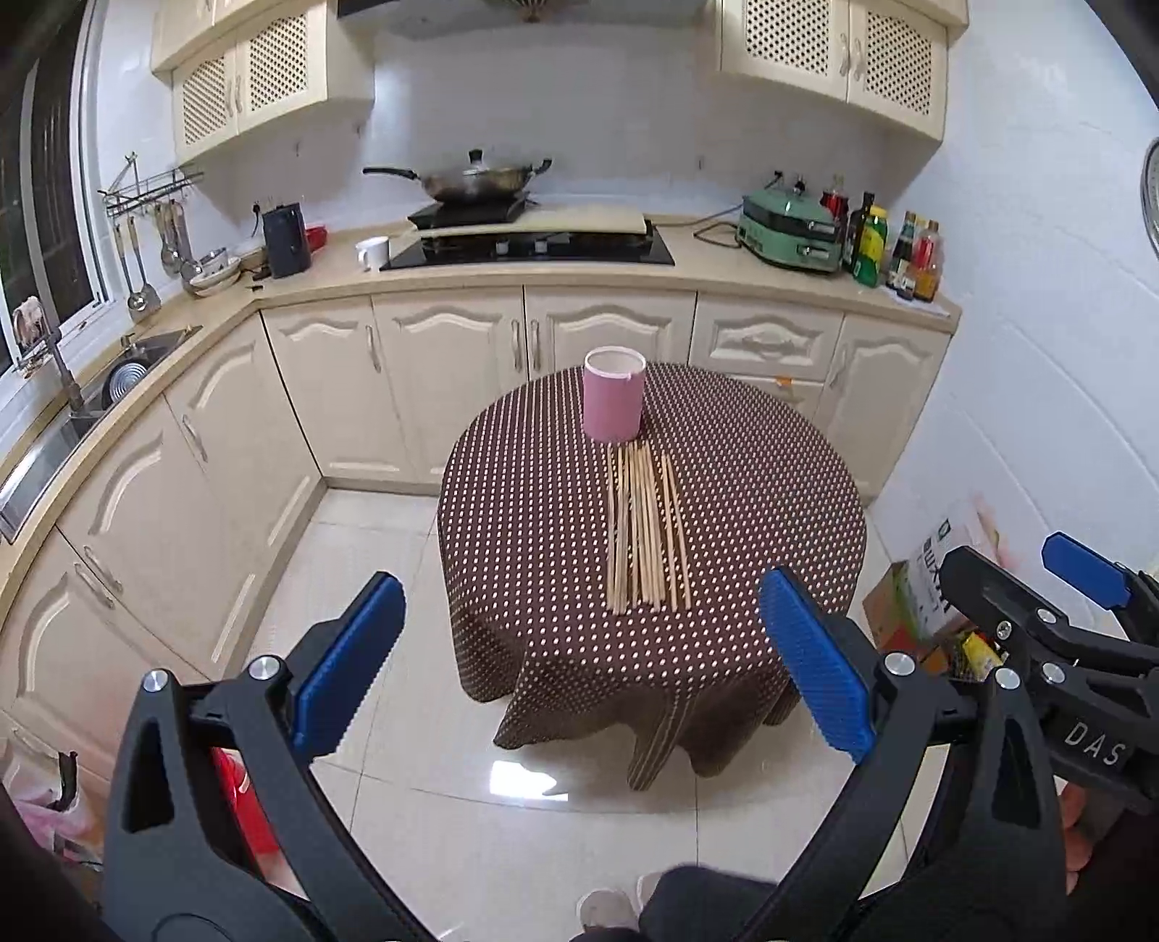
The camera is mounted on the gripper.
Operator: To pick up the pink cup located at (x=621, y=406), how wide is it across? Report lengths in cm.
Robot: 7.7 cm.
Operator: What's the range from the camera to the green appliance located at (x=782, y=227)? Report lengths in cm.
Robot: 96.4 cm.
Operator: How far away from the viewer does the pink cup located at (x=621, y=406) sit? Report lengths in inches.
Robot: 22.4 in.
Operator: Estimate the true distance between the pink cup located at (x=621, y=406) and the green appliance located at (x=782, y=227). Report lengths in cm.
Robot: 79.6 cm.
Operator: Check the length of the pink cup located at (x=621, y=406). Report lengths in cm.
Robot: 13.1 cm.
